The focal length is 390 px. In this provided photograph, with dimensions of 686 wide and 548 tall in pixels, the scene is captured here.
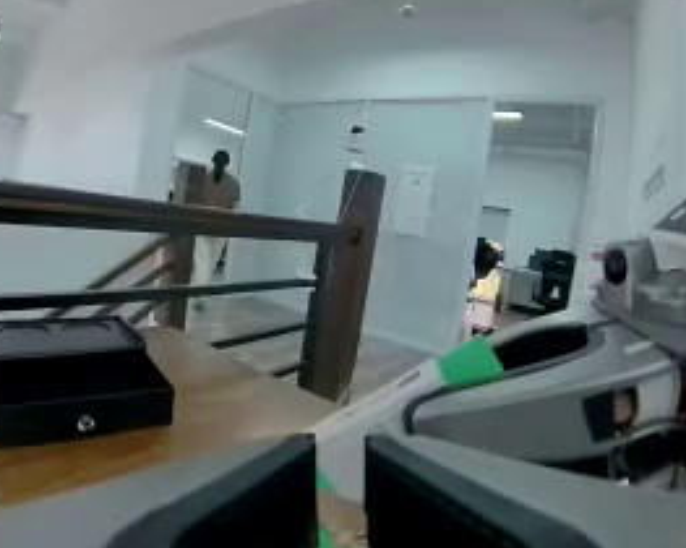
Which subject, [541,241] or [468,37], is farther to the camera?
[541,241]

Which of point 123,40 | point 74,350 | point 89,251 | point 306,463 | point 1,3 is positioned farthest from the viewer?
point 1,3

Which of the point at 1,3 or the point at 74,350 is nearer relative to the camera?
the point at 74,350

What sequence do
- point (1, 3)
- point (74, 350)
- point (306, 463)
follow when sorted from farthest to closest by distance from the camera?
point (1, 3), point (74, 350), point (306, 463)

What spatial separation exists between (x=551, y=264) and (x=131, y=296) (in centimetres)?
526.8

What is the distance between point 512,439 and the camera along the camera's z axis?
0.430 ft

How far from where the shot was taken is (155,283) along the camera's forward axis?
8.412ft

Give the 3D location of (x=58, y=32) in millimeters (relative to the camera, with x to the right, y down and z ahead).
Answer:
(-3770, -3115, 3938)

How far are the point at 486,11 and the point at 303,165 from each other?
2.435 meters

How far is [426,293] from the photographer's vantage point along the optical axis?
3.665 meters

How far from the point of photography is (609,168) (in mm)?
2712

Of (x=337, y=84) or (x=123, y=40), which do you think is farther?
(x=337, y=84)

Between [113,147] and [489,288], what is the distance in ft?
17.001

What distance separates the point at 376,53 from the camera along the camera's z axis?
359.7 cm

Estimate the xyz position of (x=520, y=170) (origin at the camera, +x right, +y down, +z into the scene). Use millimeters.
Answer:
(2346, -1335, 4816)

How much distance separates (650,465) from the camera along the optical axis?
13.1 centimetres

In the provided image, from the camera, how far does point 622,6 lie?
2.364 meters

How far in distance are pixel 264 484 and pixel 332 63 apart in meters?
4.417

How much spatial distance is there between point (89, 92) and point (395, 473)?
4908 mm

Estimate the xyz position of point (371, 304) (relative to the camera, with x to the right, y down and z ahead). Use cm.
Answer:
(28.8, 30.5, 395.1)

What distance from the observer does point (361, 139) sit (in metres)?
1.686

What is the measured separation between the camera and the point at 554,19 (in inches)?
108.80

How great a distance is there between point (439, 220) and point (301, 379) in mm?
2339
